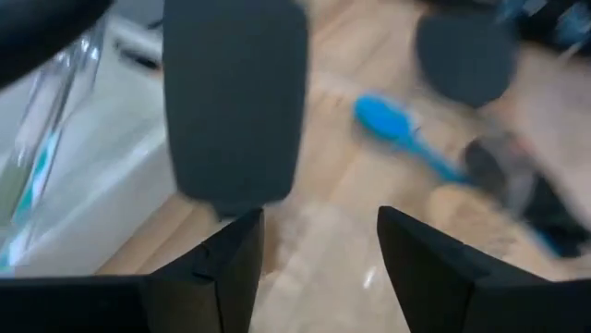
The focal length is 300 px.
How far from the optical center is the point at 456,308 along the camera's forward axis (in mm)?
64

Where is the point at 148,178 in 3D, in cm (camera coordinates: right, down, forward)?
(-9.1, 0.5, 18.2)

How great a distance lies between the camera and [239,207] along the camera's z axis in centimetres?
15.3

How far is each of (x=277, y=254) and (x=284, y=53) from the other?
0.127m

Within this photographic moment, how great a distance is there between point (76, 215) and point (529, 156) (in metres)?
0.333

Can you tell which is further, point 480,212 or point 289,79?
point 480,212

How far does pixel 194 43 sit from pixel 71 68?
107 millimetres

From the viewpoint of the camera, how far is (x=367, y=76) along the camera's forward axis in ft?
1.140

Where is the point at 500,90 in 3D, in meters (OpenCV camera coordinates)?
(0.229, -0.089, 0.335)

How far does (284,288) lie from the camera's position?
189mm

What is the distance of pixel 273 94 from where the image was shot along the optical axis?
0.514ft

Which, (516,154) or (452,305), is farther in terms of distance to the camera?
(516,154)

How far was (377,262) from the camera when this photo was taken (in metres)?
0.207

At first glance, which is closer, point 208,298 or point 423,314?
point 208,298

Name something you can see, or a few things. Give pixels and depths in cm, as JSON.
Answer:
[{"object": "black spatula", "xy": [235, 102], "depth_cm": 15.4}]

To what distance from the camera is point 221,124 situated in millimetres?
152

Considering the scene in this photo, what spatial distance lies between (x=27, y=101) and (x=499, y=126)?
41.3 cm

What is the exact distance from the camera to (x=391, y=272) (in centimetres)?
9.4
